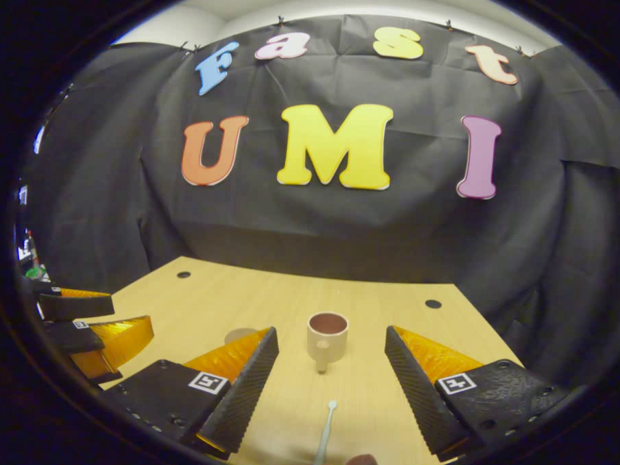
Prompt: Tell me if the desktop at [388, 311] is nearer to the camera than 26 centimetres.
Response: no

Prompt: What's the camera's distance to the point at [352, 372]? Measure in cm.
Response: Somewhere near 32.1 centimetres.

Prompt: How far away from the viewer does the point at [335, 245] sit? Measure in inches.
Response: Its depth is about 26.7 inches.

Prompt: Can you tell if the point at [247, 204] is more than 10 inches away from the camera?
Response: yes

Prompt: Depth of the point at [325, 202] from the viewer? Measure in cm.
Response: 65.0 centimetres.

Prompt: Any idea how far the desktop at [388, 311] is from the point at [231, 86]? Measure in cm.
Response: 107.4 centimetres or so.

